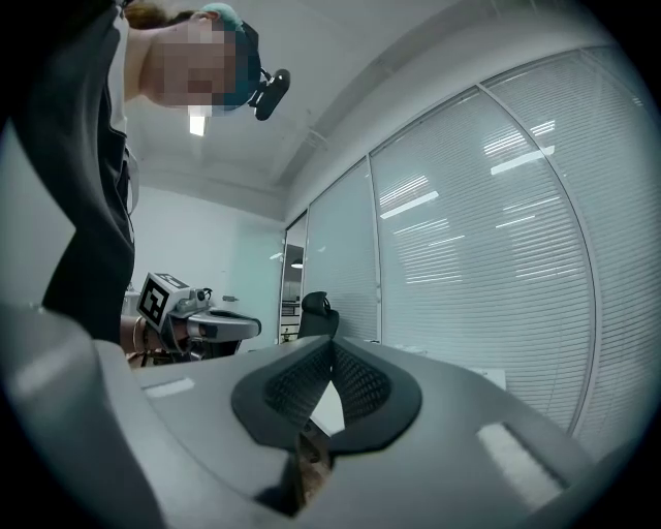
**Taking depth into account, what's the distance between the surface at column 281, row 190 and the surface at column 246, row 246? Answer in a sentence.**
The straight-line distance between the surface at column 281, row 190 and the surface at column 246, row 246 is 1.35 m.

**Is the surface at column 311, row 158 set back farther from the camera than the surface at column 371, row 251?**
yes

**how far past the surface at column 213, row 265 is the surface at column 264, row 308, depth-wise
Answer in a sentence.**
From the viewpoint, the surface at column 264, row 308 is farther than the surface at column 213, row 265 by approximately 0.35 m.

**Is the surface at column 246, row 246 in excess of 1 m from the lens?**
yes

